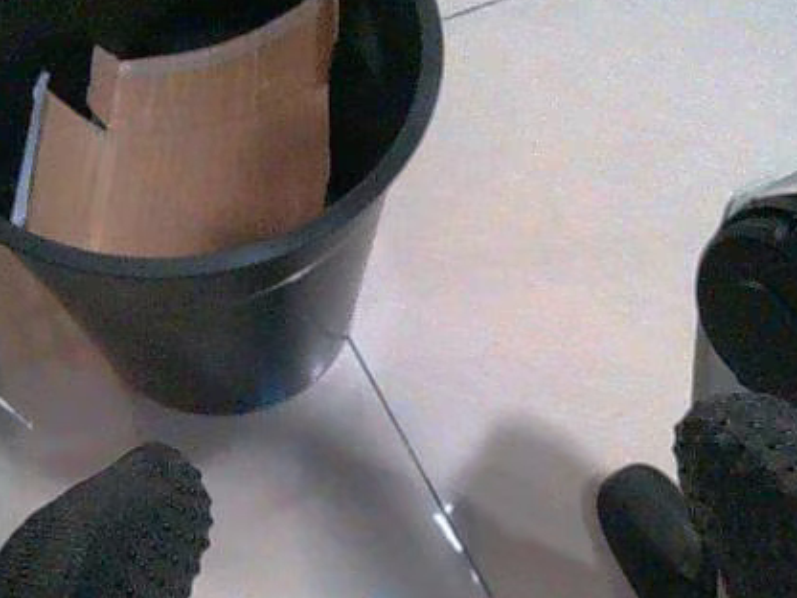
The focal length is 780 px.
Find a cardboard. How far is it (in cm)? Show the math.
Pixel: (200, 156)
Endpoints: (27, 194), (329, 94)
Size in the image = √((329 − 27)² + (194 − 94)²) = 318 px
Actual size ≈ 18.7 cm
Depth = focal length × actual size / size in the image = 780 × 18.7 / 318 = 45.9 cm
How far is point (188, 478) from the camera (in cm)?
9.8
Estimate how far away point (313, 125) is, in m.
0.481
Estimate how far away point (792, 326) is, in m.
0.282
